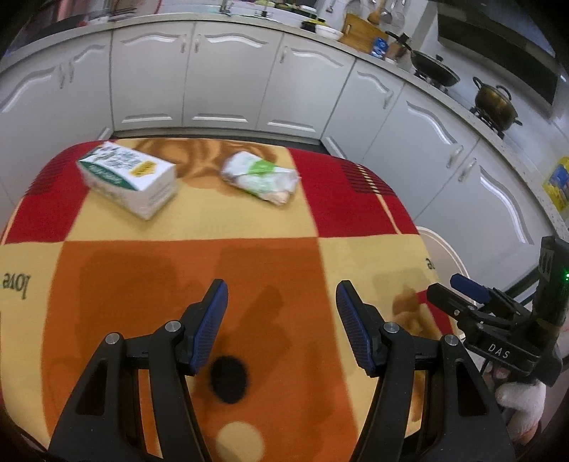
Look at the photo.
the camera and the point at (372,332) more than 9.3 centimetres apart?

no

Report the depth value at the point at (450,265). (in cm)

around 43 centimetres

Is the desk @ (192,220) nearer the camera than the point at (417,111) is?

yes

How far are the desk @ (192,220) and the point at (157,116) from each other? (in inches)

around 48 inches

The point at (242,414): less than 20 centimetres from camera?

yes

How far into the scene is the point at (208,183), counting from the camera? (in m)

around 0.23 metres

